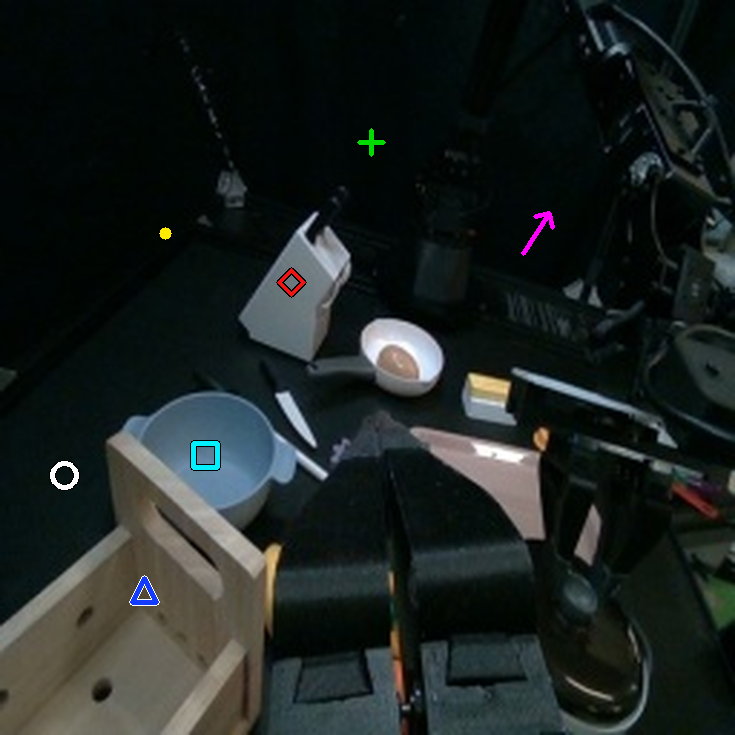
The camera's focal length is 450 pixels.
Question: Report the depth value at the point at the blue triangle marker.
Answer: 0.310 m

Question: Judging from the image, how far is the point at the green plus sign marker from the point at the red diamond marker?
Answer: 0.393 m

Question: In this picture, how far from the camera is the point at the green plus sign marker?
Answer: 0.838 m

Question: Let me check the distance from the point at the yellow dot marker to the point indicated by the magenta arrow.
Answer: 0.670 m

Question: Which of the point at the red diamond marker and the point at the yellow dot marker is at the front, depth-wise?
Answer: the point at the red diamond marker

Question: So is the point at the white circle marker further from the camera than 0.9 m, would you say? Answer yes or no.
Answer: no

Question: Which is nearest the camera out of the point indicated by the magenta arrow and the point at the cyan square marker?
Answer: the point at the cyan square marker

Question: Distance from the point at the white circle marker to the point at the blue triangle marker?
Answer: 0.161 m

